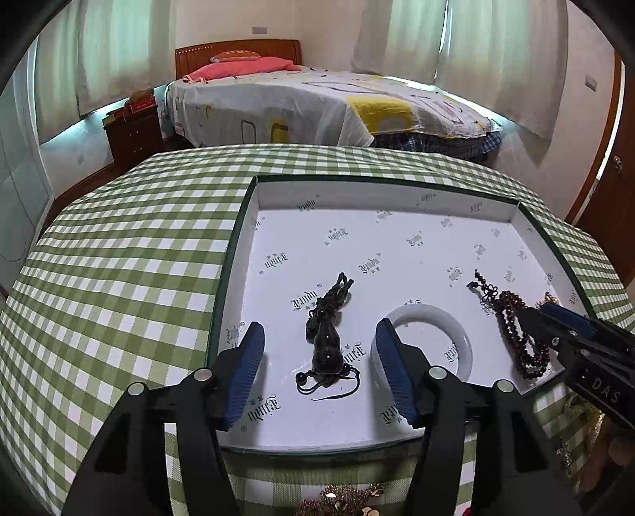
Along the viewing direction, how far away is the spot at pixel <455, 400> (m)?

0.059 meters.

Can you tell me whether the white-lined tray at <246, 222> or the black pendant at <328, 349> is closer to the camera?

The black pendant.

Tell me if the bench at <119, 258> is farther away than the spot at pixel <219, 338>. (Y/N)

Y.

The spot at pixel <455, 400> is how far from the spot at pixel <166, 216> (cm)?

27.9 centimeters.

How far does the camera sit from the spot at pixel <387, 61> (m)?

1.317 meters.

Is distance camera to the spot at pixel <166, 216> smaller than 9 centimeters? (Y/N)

N.

